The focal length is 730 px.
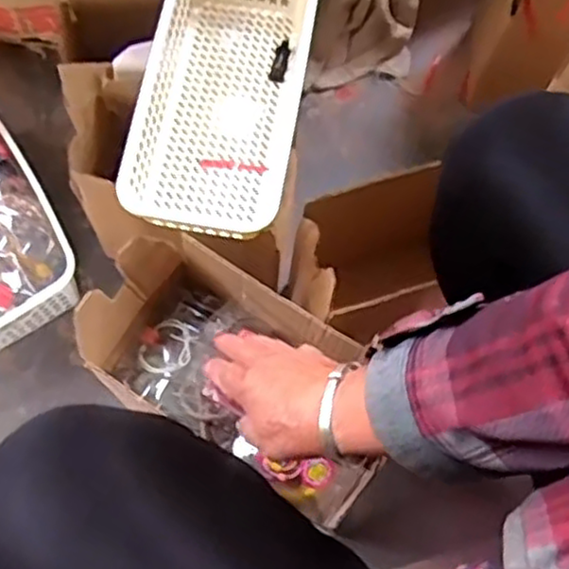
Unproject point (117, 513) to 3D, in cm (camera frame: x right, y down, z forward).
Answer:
(-7.3, 10.0, 31.2)

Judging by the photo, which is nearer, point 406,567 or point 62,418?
point 62,418

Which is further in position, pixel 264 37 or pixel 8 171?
pixel 8 171

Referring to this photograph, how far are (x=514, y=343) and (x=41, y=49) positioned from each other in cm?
71.5

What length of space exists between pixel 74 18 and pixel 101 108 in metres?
0.115

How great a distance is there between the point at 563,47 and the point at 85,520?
2.146 feet

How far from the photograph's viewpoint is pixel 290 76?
2.243 feet

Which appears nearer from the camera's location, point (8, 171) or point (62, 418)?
point (62, 418)

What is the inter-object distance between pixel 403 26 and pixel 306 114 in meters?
0.154

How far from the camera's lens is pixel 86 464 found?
321mm

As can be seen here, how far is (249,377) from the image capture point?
1.569 ft

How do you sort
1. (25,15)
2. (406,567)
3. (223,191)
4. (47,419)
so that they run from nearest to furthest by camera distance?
(47,419)
(223,191)
(406,567)
(25,15)

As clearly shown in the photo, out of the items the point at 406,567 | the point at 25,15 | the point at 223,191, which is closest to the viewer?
the point at 223,191

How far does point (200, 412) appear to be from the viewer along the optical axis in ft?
2.017

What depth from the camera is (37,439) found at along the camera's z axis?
12.84 inches

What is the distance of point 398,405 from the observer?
38.0 centimetres

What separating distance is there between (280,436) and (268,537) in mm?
92

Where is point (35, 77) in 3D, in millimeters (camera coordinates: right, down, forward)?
(-302, -251, 895)

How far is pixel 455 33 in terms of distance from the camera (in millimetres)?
926

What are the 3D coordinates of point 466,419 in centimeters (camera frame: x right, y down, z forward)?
(9.0, 6.7, 35.8)

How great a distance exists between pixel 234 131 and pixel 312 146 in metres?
0.259

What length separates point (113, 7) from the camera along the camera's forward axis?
0.744m

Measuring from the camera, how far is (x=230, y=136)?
0.655m
